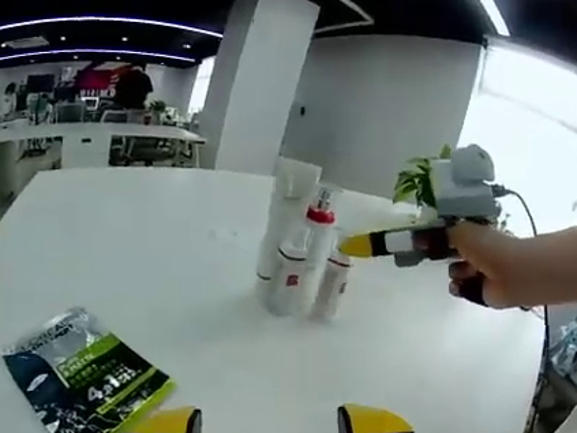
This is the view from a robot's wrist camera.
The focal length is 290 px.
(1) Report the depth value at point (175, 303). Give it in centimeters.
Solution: 31.5 centimeters
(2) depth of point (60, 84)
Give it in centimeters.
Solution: 359.0 centimeters
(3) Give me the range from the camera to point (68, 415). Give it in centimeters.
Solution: 13.3 centimeters
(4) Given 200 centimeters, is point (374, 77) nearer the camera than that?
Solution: No
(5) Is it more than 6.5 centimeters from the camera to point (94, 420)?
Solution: Yes
